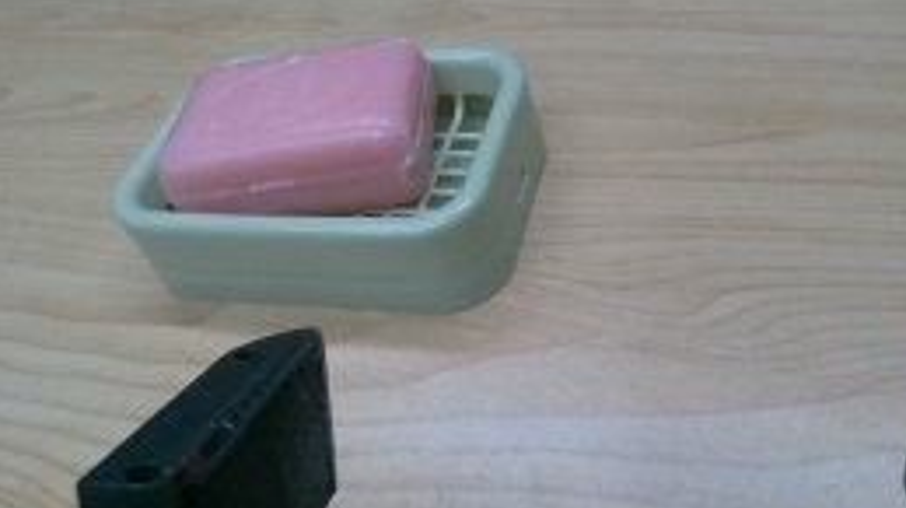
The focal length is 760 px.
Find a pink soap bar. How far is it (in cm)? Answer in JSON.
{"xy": [299, 138], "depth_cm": 21.4}
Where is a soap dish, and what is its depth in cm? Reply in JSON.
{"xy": [418, 257], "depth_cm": 20.8}
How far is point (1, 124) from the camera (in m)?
0.33
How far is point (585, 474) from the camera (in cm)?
18.8
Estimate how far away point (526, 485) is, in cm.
18.9
